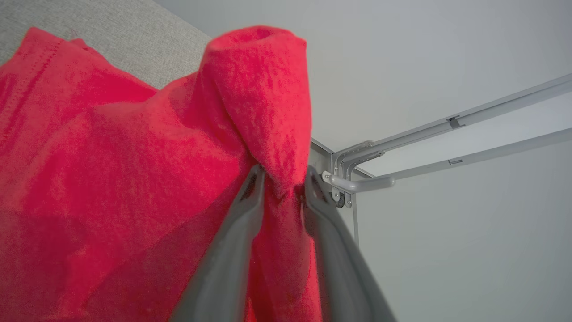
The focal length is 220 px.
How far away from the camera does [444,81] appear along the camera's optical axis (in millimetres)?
573

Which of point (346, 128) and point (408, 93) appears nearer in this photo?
point (408, 93)

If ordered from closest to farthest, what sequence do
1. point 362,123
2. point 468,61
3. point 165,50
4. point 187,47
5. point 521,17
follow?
point 165,50, point 187,47, point 521,17, point 468,61, point 362,123

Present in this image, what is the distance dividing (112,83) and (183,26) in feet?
0.44

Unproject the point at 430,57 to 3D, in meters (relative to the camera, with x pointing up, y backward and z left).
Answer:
(0.245, -0.516, -0.354)

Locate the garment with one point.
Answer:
(134, 179)

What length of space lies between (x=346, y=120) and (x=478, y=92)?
37.5 cm

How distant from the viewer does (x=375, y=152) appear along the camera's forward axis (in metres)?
0.83

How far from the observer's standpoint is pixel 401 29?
46.8 centimetres

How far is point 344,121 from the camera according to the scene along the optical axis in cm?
75.6

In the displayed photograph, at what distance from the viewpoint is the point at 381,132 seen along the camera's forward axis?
796 mm

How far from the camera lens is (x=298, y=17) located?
46.4cm

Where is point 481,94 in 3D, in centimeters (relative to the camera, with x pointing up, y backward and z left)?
(17.8, -59.0, -55.3)

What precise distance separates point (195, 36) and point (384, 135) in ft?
2.41

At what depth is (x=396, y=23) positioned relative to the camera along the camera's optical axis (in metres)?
0.46

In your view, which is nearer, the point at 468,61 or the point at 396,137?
the point at 468,61

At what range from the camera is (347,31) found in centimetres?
48.3

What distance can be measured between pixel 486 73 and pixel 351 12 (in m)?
0.40
